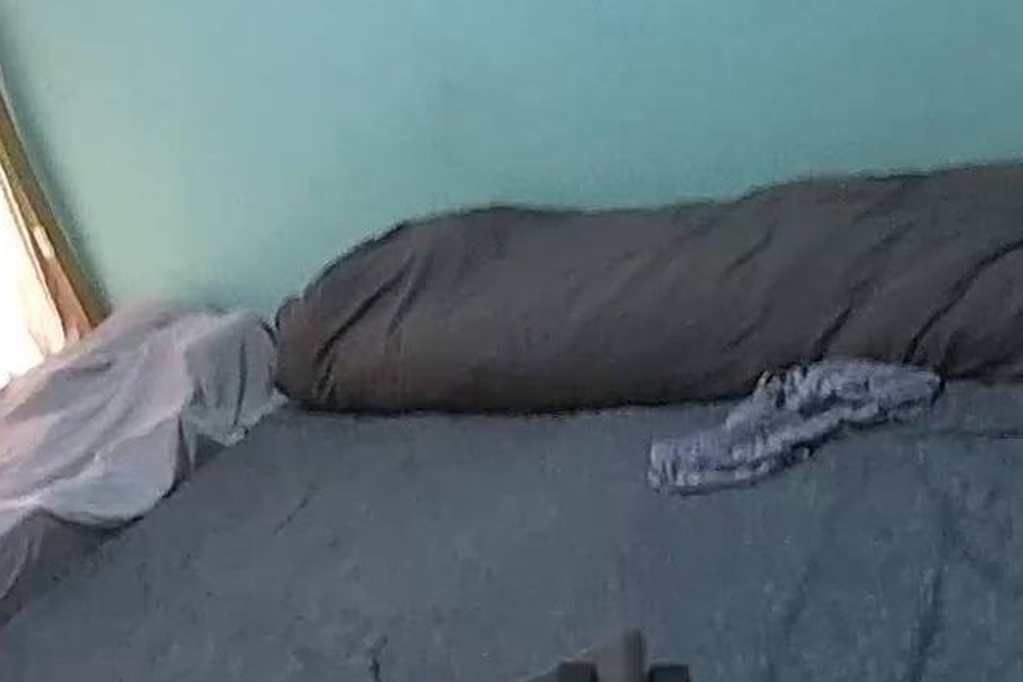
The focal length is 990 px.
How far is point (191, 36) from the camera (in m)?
1.66
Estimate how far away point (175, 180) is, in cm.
184.3
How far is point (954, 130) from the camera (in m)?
1.23
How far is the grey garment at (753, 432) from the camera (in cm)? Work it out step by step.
True size ≈ 30.2 cm
Edge pixels: (648, 477), (906, 367)
Apparent size = √((906 - 648)² + (477 - 367)²) = 280 px
Distance from the camera = focal length · true size / apparent size = 990 · 30.2 / 280 = 106.8 cm
